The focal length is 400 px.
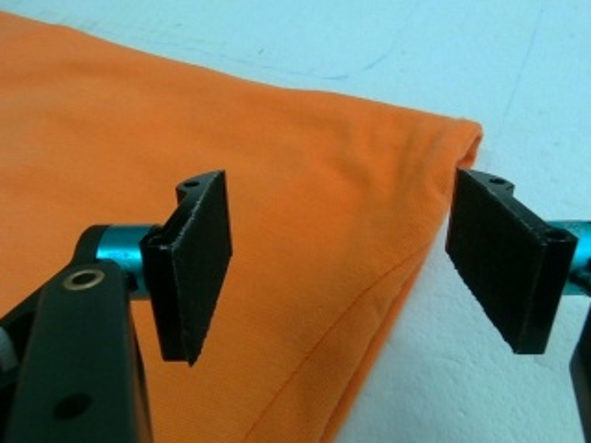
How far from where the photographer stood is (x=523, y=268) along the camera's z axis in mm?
79

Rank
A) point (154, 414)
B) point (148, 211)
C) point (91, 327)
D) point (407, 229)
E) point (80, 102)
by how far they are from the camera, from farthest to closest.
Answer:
1. point (80, 102)
2. point (148, 211)
3. point (407, 229)
4. point (154, 414)
5. point (91, 327)

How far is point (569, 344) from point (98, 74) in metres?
0.28

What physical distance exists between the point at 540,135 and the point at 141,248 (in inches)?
7.28

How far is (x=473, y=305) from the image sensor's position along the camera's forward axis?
0.15 meters

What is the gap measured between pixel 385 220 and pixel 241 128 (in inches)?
3.60

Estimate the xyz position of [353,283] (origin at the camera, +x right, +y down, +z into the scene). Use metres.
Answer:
(0.023, 0.024, 0.157)

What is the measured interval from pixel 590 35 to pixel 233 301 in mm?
237

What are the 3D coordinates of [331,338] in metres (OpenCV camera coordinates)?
(0.013, 0.043, 0.147)

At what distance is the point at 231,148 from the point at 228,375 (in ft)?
0.36

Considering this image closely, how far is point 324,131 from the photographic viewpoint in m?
0.20

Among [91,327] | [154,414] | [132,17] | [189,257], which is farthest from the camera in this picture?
[132,17]

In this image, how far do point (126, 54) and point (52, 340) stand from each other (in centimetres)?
24.1

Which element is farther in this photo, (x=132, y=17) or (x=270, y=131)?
(x=132, y=17)

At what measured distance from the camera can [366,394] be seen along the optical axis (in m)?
0.14

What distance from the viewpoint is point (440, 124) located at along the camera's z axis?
0.19 m

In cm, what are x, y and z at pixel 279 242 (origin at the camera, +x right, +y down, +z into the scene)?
(-0.6, 0.9, 17.1)

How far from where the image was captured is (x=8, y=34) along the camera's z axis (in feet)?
0.98

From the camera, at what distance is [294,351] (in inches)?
5.77

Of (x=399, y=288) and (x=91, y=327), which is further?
(x=399, y=288)

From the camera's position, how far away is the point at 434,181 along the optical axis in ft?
0.56

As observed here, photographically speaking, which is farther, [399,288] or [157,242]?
[399,288]

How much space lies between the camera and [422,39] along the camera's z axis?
235 millimetres
